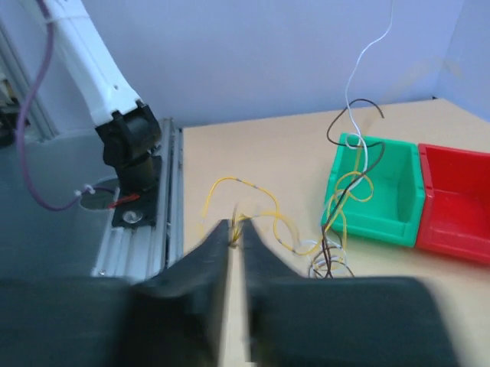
Under 300 mm from my fingertips to the green plastic bin at (402, 187)?
A. Yes
B. No
Answer: B
